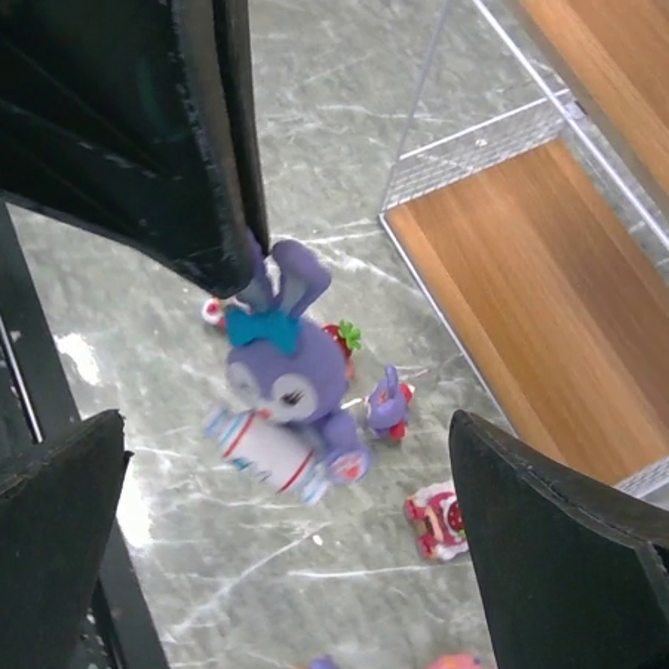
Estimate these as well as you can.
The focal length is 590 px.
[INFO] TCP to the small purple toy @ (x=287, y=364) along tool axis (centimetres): 1.9
